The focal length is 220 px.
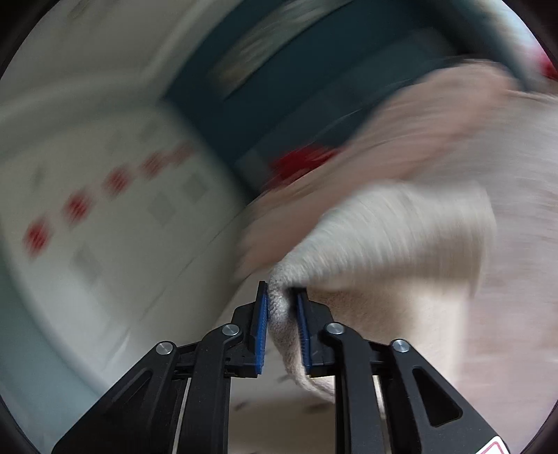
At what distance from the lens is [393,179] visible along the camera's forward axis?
65.6 cm

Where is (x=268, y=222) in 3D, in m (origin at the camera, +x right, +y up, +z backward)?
(-0.050, 0.055, -0.957)

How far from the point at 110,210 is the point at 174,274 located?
646 mm

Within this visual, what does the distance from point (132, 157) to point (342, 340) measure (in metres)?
1.910

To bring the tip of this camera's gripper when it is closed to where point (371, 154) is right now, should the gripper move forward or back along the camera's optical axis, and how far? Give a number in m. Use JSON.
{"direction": "forward", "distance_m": 0.569}

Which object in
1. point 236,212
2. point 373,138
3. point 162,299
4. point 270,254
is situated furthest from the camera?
point 236,212

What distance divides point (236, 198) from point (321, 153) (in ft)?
4.077

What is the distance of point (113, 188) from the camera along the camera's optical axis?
1.178 m

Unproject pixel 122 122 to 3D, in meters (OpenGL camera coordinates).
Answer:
(-1.417, 1.016, -1.361)

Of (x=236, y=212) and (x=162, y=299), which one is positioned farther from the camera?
(x=236, y=212)

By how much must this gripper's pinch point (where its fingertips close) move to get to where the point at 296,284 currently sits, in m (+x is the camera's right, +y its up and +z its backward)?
(0.007, 0.012, 0.023)

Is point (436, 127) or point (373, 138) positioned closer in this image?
point (436, 127)

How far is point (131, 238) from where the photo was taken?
3.880 feet

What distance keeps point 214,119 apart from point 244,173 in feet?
1.991

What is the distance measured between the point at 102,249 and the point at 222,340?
55.29 inches

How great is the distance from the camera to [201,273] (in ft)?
4.913

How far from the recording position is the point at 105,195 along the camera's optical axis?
1108mm

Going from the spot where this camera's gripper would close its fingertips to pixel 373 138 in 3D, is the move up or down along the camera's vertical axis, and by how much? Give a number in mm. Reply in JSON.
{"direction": "up", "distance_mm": 421}

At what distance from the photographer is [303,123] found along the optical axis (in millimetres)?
1508

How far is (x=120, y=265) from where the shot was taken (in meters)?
1.052

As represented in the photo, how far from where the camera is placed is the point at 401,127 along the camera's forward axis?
2.172 feet

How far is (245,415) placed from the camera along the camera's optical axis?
296mm

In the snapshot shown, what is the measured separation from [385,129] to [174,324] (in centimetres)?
154.7

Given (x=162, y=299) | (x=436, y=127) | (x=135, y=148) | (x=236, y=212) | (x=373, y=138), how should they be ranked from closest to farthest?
(x=436, y=127) < (x=373, y=138) < (x=162, y=299) < (x=135, y=148) < (x=236, y=212)

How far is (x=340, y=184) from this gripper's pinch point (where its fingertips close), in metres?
0.693

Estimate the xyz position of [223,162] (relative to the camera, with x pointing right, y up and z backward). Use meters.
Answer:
(-0.544, 0.705, -1.974)

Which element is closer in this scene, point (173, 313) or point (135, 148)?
point (173, 313)
